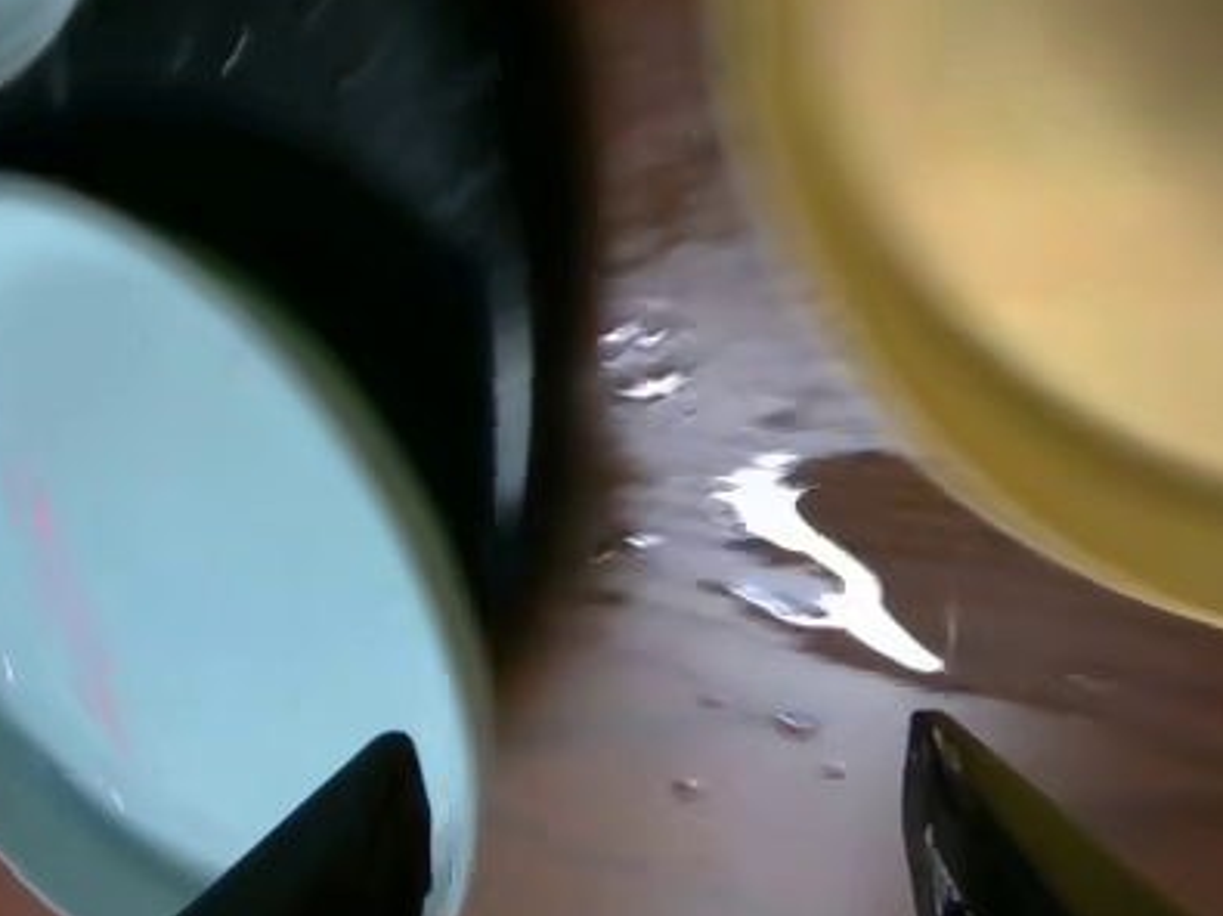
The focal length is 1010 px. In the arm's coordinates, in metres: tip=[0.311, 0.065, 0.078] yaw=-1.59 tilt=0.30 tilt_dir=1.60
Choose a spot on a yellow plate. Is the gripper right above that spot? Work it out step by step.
Yellow plate: at (1187, 134)
Spot straight below the gripper: (795, 420)
Error right in the picture ~ 0.050 m
Error up in the picture ~ 0.052 m
Picture right, in the arm's axes = (cos(yaw), sin(yaw)) = (cos(-1.59), sin(-1.59)) = (-0.019, -1.000)
Picture up, in the arm's axes = (-sin(yaw), cos(yaw)) = (1.000, -0.019)
Move = error right * picture right + error up * picture up = 0.050 * (-0.019, -1.000) + 0.052 * (1.000, -0.019) = (0.051, -0.051) m
New position = tip + move = (0.311, 0.065) + (0.051, -0.051) = (0.362, 0.014) m
Length of the move = sqrt(0.051**2 + (-0.051)**2) = 0.072 m
Lined up (within 0.02 m)? 0.072 >= 0.02, so no
